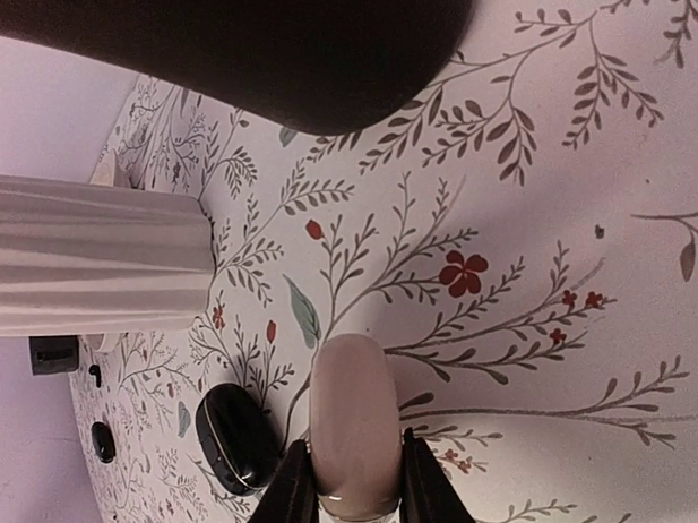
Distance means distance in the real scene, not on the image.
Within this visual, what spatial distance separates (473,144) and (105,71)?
0.409 metres

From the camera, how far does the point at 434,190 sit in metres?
0.114

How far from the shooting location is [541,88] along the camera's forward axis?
9.1 centimetres

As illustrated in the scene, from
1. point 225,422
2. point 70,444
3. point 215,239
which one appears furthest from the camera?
point 70,444

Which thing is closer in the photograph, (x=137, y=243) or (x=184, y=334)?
(x=137, y=243)

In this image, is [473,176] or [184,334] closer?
[473,176]

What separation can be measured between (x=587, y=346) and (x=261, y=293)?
132 millimetres

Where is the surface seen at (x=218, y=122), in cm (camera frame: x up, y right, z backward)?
(8.0, -7.6, -20.6)

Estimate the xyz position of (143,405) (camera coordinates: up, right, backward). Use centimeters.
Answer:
(-12.7, -18.1, -29.1)

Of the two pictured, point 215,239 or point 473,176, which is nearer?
point 473,176

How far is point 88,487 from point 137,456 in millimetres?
567

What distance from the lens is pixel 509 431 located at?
9.5 cm

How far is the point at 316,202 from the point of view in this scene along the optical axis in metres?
0.149

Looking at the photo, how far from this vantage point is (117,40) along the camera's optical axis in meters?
0.069

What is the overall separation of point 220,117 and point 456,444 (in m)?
0.203

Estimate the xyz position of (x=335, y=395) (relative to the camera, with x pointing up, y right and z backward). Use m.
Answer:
(-0.032, -0.003, -0.088)

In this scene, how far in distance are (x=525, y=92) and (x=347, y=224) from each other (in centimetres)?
7.5

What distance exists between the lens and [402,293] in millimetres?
121

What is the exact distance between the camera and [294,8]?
0.240ft

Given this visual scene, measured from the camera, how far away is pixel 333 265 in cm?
14.1

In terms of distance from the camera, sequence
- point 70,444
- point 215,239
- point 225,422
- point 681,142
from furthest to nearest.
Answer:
1. point 70,444
2. point 215,239
3. point 225,422
4. point 681,142

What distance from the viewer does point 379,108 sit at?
0.113 meters

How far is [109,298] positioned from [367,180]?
131 millimetres
